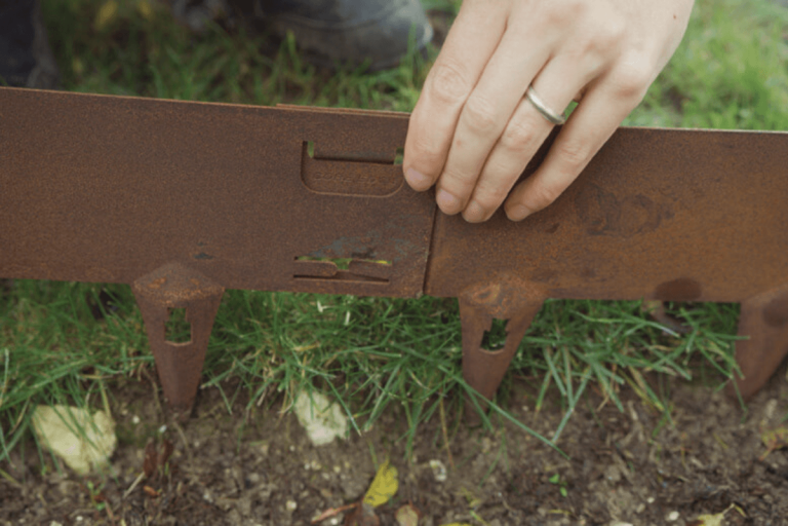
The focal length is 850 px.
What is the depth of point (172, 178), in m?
0.364
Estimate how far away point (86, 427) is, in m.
0.427
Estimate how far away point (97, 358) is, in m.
0.436
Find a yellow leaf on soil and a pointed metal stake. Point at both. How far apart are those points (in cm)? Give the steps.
Yellow leaf on soil: pixel (383, 485), depth ≈ 42.2 cm
Pointed metal stake: pixel (199, 316), depth ≈ 38.7 cm
Gap in the image plane ≈ 12.0 cm
Depth gap = 42.2 − 38.7 = 3.5 cm
Total distance = √(gap in the image plane² + depth gap²) = √(12.0² + 3.5²) = 12.5 cm
